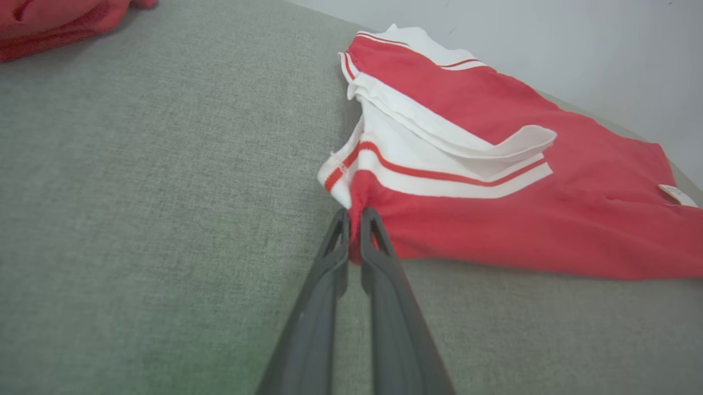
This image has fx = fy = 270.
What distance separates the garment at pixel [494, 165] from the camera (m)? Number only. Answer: 0.174
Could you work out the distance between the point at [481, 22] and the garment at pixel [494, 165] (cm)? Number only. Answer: 46.2
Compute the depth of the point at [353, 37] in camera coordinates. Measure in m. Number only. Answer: 0.274
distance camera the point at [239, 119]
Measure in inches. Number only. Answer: 6.0
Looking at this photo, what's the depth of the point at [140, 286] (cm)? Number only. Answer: 9.8
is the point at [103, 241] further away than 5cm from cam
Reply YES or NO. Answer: YES
